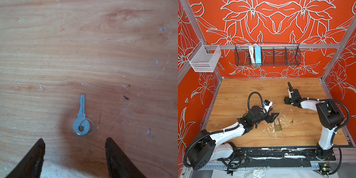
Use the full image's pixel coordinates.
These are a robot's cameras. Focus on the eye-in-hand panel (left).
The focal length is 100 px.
fingertips to the key at pixel (x=81, y=120): 1.1 inches
